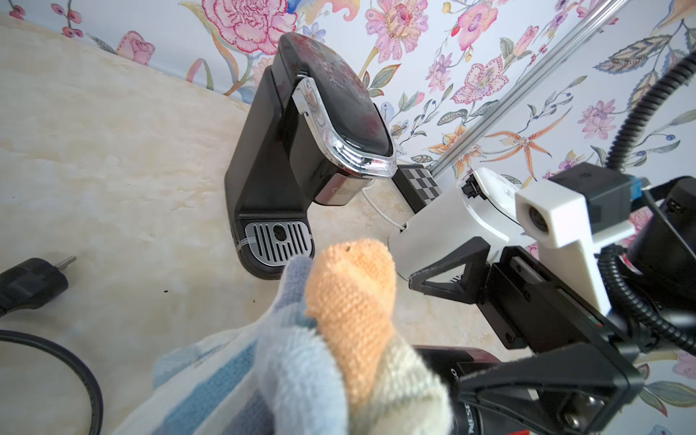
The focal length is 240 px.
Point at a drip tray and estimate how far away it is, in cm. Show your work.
Position in the image: (276, 240)
Endpoints: (238, 244), (311, 243)
Size in pixels = sqrt((311 - 238)^2 + (244 - 243)^2) = 73 px
Real size ≈ 10.8 cm
Depth = focal length * real size / size in pixels = 240 * 10.8 / 73 = 35.5 cm
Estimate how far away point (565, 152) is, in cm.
67.5
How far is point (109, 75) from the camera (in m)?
0.391
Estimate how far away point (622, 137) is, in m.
0.145
